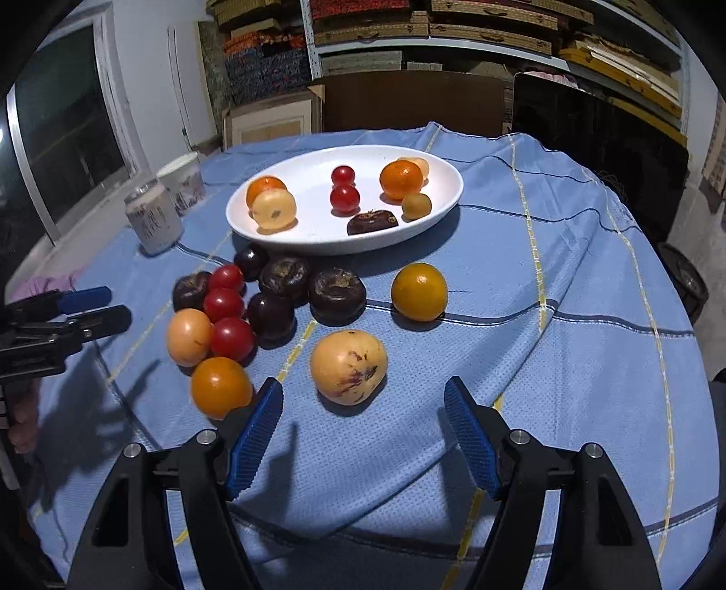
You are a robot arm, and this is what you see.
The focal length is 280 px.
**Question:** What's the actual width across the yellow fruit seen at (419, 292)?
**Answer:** 3.5 centimetres

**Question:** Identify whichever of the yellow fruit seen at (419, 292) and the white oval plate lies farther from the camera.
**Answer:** The white oval plate

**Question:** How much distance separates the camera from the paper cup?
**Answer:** 30.7 centimetres

